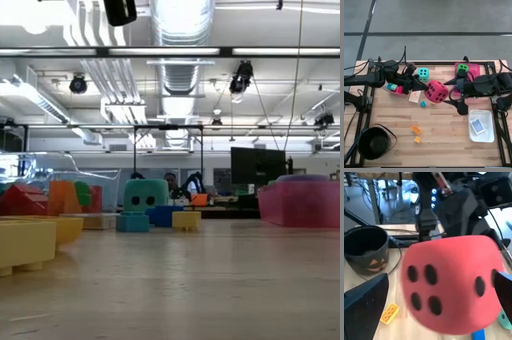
How much lateral travel brings the tool tip in line with the pink-red die at (452, 288)? Right: 0.7 centimetres.
Measured only along the gripper's pointing direction, how far away from the fingertips is the pink-red die at (452, 288)? 0.6 centimetres.
The pink-red die at (452, 288): does the gripper go up or down in its camera picture to point straight at it? Down.
